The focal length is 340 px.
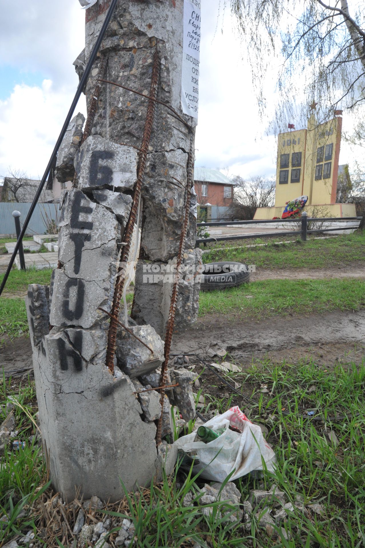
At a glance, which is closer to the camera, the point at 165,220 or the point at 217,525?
the point at 217,525

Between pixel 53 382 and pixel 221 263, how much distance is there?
546 centimetres

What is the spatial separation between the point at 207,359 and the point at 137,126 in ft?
7.26

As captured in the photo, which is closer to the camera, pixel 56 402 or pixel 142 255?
pixel 56 402

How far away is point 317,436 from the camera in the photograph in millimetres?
2039

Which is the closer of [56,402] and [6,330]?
[56,402]

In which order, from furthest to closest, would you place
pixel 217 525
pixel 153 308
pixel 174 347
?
pixel 174 347
pixel 153 308
pixel 217 525

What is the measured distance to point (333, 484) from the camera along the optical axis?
69.7 inches

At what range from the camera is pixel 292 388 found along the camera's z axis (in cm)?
270

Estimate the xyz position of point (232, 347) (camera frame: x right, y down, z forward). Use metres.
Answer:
(0.53, 0.78, 3.56)

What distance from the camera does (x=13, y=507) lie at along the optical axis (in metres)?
1.52

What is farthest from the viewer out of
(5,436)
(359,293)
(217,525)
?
(359,293)

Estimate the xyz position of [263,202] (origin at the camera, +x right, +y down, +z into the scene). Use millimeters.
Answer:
(6028, -5338, 24891)

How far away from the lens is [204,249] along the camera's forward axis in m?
8.83

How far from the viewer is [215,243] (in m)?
9.52

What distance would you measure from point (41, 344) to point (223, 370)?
1810 millimetres

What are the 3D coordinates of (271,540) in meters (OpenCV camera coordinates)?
(0.39, 1.18, 1.48)

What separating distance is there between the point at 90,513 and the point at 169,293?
1.33 m

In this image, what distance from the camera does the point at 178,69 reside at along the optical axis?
6.57 ft

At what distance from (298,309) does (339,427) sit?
2.63m

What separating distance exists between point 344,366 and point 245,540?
204 centimetres

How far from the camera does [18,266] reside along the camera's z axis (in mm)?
7672

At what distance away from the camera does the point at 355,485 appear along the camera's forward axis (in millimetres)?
1789
